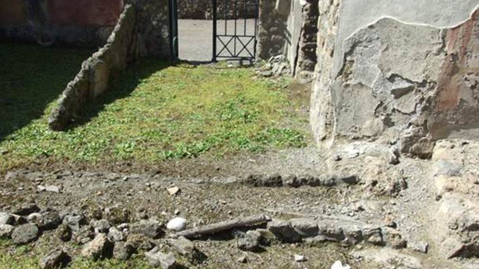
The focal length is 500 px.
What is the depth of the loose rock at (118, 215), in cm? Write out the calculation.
Edges: (103, 215), (129, 215)
Real size ≈ 22.2 cm
Apparent size = 129 − 103 = 26 px
Depth = focal length × real size ÷ apparent size = 500 × 22.2 ÷ 26 = 426.9 cm
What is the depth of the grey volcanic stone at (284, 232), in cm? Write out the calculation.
Edges: (273, 220), (297, 241)
Real size ≈ 25.9 cm
Apparent size = √((297 − 273)² + (241 − 220)²) = 32 px
Depth = focal length × real size ÷ apparent size = 500 × 25.9 ÷ 32 = 404.7 cm
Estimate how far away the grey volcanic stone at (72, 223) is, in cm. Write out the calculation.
Edges: (62, 223), (85, 223)
Real size ≈ 19.2 cm
Apparent size = 85 − 62 = 23 px
Depth = focal length × real size ÷ apparent size = 500 × 19.2 ÷ 23 = 417.4 cm
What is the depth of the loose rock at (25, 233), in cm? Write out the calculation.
Edges: (11, 238), (39, 229)
Real size ≈ 23.5 cm
Apparent size = √((39 − 11)² + (238 − 229)²) = 29 px
Depth = focal length × real size ÷ apparent size = 500 × 23.5 ÷ 29 = 405.2 cm
